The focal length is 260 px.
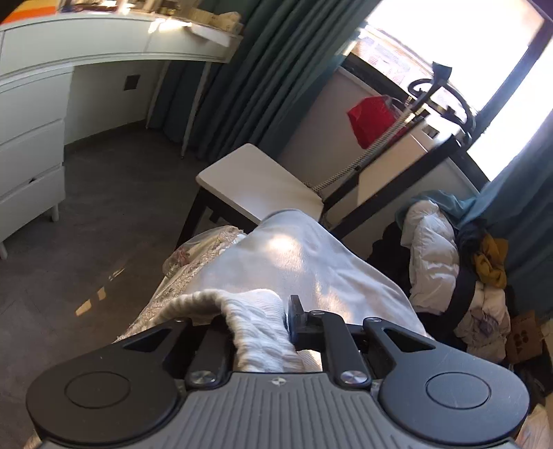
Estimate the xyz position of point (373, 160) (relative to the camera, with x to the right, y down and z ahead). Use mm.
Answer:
(347, -293, 886)

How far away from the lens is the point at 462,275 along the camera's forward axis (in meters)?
0.848

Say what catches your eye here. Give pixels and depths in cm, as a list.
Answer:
- white garment [304, 263]: 29.8 cm

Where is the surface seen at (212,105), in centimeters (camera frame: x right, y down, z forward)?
(-39.1, -77.1, 130.1)

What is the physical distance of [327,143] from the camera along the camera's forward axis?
1.299 metres

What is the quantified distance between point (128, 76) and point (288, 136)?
974mm

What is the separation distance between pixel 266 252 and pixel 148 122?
1.577 metres

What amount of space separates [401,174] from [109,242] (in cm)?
103.0

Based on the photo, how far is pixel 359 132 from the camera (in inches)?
39.83

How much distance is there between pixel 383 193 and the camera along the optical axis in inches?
23.25

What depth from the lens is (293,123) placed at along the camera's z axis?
1275 mm

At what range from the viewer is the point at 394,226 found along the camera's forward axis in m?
1.196

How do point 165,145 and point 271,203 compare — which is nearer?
point 271,203

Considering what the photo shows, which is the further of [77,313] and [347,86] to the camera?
[347,86]

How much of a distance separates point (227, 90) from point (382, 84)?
837 mm

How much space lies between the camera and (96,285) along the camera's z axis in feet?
2.412

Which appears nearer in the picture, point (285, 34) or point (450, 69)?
point (450, 69)

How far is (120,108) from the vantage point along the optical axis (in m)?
1.116
